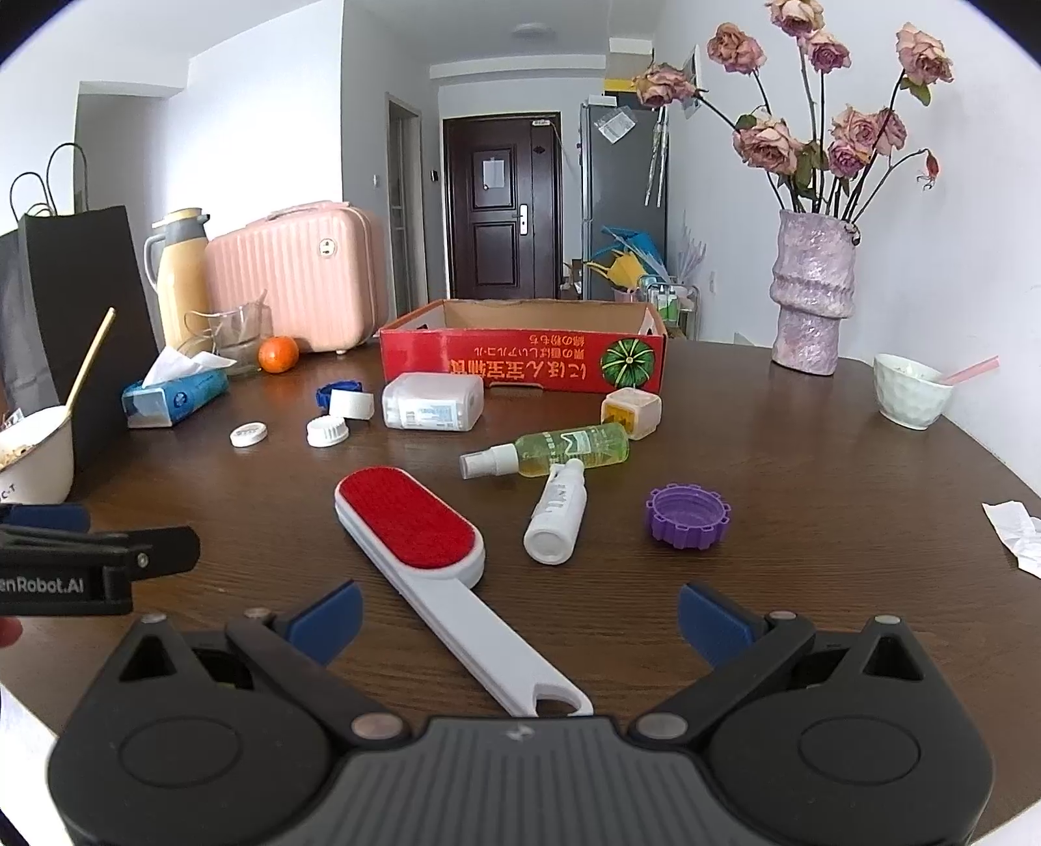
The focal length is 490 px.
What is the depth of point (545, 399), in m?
0.506
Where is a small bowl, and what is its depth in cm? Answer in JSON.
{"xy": [911, 391], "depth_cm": 41.7}
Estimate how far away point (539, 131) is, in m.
3.844
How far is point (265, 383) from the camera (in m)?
0.611
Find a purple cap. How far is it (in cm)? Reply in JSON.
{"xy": [687, 516], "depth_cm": 28.4}
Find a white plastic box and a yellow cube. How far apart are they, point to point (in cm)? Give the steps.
White plastic box: at (433, 402), depth ~ 42.0 cm
Yellow cube: at (632, 412), depth ~ 40.3 cm
Offset across the image ~ 17.2 cm
Depth offset = 42.0 - 40.3 = 1.7 cm
Total distance = sqrt(offset across the image**2 + depth offset**2) = sqrt(17.2**2 + 1.7**2) = 17.3 cm
